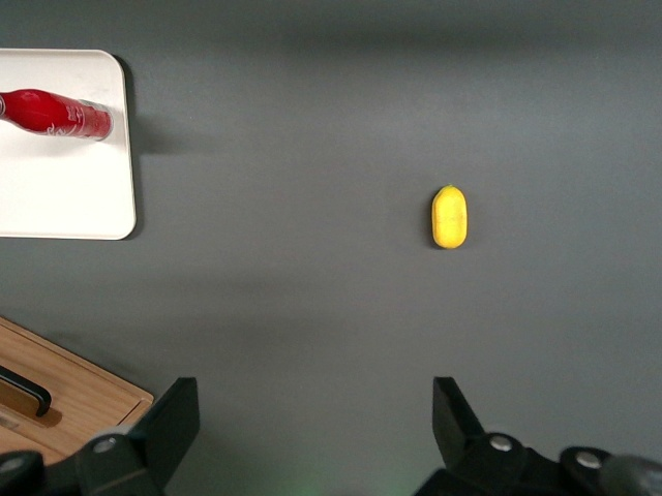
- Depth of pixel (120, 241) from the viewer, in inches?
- 23.8 in
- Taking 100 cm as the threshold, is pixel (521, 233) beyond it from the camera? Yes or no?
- no
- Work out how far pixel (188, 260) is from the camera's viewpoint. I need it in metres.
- 0.608 m
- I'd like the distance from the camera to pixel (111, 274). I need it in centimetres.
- 61.6 cm
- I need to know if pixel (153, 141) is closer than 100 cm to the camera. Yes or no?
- yes
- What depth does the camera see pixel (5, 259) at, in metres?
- 0.616 m
